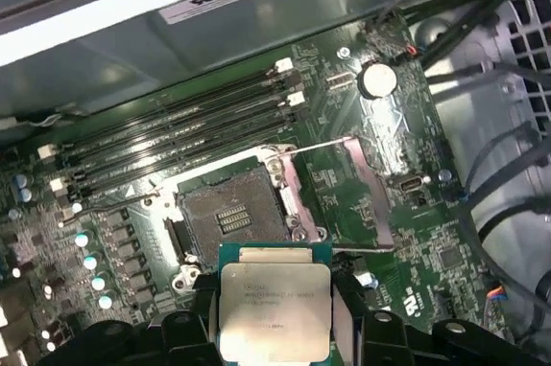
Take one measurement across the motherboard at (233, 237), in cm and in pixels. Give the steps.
Physical size ~ 28.4 cm
Opposite edges: (34, 299), (454, 169)
Size in the image = sqrt((454 - 34)**2 + (299 - 169)**2) = 440 px
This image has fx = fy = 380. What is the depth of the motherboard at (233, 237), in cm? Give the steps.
Distance = focal length * physical size / size in the image = 380 * 28.4 / 440 = 24.5 cm
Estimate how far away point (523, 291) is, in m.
0.23
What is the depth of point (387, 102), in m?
0.24
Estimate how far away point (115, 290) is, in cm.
24.3
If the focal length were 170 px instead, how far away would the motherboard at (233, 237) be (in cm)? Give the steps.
Distance = focal length * physical size / size in the image = 170 * 28.4 / 440 = 11.0 cm
